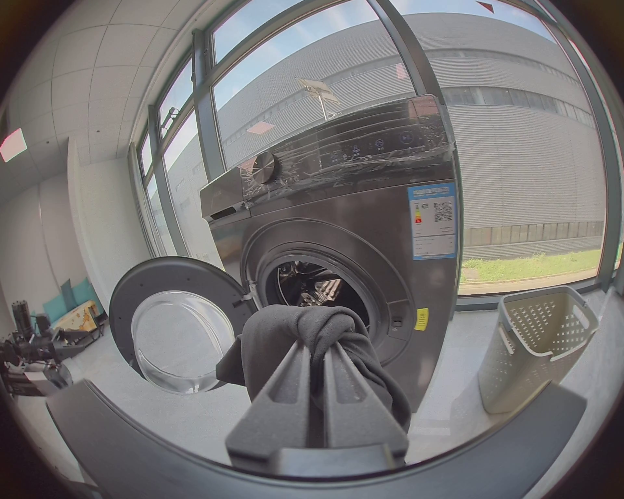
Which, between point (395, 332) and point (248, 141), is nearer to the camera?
point (395, 332)

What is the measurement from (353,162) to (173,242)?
2.798 meters

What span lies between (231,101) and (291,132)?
732 millimetres

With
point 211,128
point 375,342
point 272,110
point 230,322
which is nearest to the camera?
point 375,342

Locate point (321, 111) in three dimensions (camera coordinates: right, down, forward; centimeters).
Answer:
(5.2, -75.0, 76.4)

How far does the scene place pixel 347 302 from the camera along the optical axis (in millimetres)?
574

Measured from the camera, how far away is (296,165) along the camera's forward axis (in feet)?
0.874

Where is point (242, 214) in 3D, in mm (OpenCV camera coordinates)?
(-160, -80, 369)

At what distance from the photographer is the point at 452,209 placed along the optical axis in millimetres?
189

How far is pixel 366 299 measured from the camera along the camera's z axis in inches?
12.11

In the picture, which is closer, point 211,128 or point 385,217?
point 385,217

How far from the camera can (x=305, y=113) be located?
0.804 metres

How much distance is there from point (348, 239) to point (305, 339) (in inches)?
8.73

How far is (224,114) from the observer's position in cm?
107.8

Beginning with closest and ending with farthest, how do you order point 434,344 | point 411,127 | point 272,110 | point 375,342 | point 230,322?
1. point 411,127
2. point 434,344
3. point 375,342
4. point 230,322
5. point 272,110

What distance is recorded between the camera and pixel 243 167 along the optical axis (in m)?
0.328

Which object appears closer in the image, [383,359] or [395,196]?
[395,196]

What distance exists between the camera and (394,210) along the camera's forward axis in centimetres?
22.8

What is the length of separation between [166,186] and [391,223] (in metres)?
2.887

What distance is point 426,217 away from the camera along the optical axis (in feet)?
0.689

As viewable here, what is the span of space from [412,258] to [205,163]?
151.5 cm

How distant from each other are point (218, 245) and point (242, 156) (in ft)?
3.177

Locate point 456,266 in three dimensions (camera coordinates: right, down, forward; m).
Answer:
(0.222, 0.027, 0.210)
